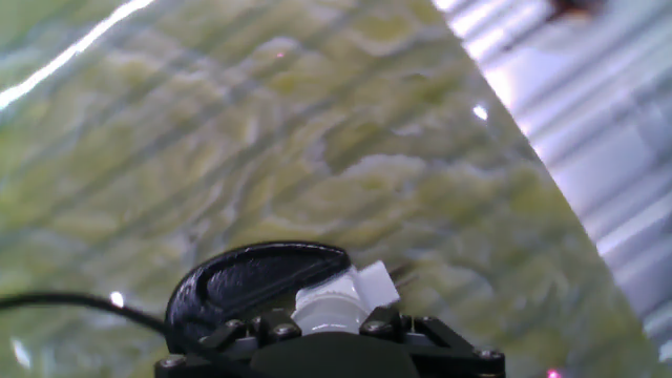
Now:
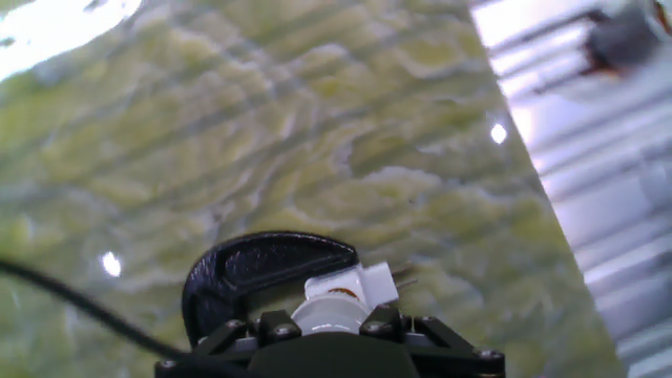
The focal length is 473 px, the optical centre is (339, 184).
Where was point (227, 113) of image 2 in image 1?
[185, 127]
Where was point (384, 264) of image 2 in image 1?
[379, 262]
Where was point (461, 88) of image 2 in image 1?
[430, 60]
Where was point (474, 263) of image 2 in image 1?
[474, 245]
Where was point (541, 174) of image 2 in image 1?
[531, 139]
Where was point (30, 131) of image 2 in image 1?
out of view
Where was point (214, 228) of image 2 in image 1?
[191, 250]
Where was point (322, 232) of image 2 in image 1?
[308, 238]
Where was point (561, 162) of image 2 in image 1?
[549, 121]
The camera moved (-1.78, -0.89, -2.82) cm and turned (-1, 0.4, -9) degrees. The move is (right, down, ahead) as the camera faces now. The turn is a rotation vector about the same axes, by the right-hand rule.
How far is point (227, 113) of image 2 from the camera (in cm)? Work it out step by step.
In image 1: (185, 127)
Lens distortion: small
Corrected for the turn = (185, 127) rotated by (1, -0.4, 9) degrees = (192, 95)
Shift in x = 192 - 227 = -35 px
Pixels from centre = 192 - 339 = -147 px
Depth = (focal length * move right - pixels from centre * move ahead) / shift = (473 * (-1.78) - (-147) * (-2.82)) / (-35) = (-841.94 - 414.54) / (-35) = -1256.48 / (-35) = 35.9 cm
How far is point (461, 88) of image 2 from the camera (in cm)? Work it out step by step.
In image 1: (430, 60)
Lens distortion: small
Corrected for the turn = (430, 60) rotated by (1, -0.4, 9) degrees = (446, 67)
Shift in y = 67 - 88 = -21 px
Pixels from centre = 67 - 184 = -117 px
Depth = (focal length * move down - pixels from centre * move ahead) / shift = (473 * (-0.89) - (-117) * (-2.82)) / (-21) = (-420.97 - 329.94) / (-21) = -750.91 / (-21) = 35.8 cm
